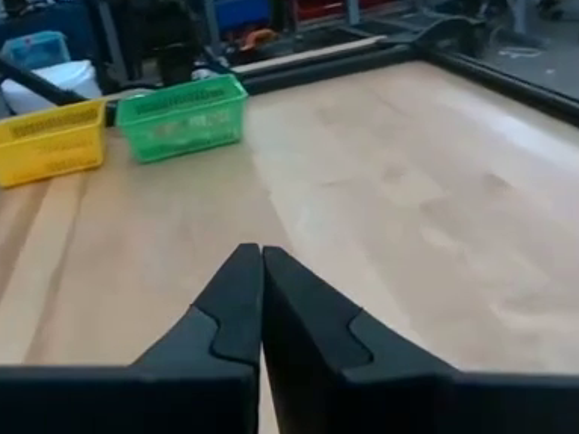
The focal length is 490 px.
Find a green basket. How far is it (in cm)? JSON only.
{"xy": [177, 121], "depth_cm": 55.3}
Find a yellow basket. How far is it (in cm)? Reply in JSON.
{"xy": [46, 144], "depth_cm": 55.8}
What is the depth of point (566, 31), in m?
3.358
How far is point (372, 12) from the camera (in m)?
3.499
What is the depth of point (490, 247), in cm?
33.5
